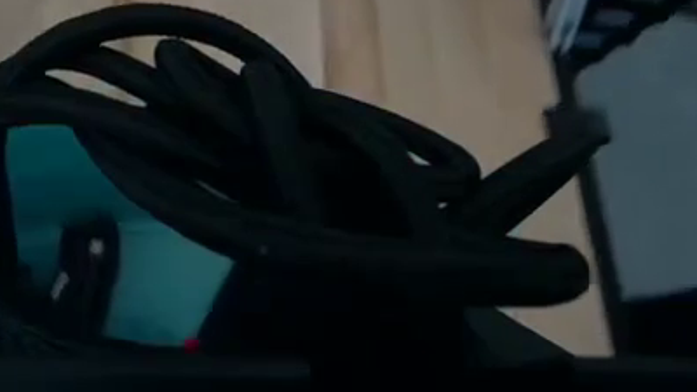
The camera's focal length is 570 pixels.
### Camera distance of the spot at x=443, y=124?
16.6 inches.

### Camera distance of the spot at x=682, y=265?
58.6 inches.

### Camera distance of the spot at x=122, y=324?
11.8 inches.

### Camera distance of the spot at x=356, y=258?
3.1 inches.

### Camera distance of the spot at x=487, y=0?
18.7 inches.

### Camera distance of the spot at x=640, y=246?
57.4 inches.

